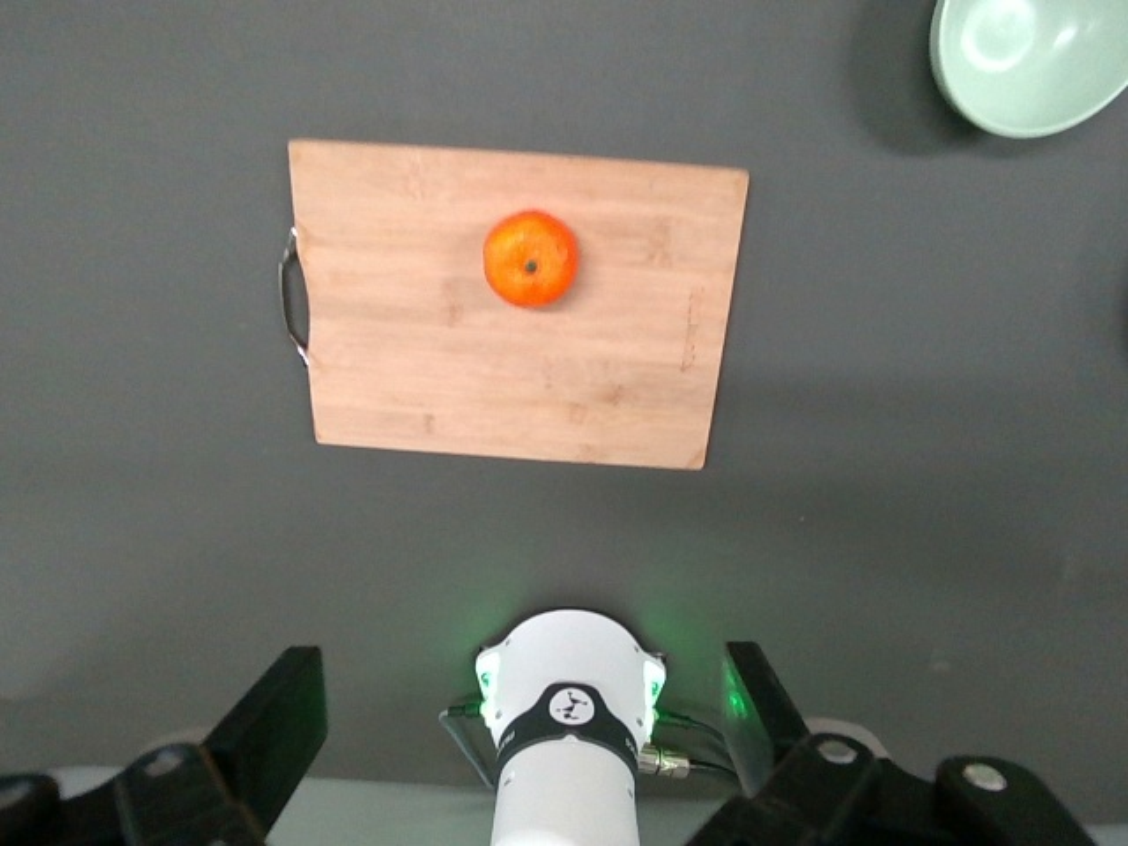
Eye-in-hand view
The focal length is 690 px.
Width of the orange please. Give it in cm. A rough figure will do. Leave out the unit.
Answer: 6
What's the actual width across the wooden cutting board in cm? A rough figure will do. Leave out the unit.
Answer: 32
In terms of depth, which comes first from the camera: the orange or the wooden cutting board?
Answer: orange
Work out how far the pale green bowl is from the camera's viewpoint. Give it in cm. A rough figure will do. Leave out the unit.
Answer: 45
